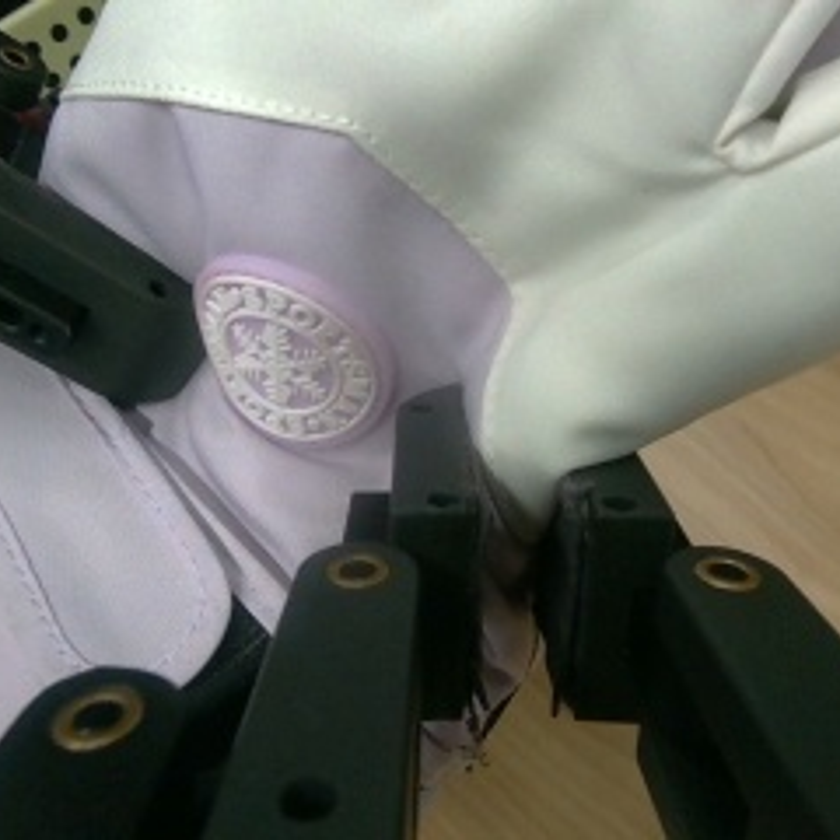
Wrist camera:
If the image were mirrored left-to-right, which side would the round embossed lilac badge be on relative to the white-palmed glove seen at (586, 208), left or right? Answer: right
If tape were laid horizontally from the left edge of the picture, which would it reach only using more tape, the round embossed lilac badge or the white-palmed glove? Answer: the white-palmed glove
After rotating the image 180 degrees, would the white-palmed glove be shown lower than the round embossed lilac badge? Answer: yes
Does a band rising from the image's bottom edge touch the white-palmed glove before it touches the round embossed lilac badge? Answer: no
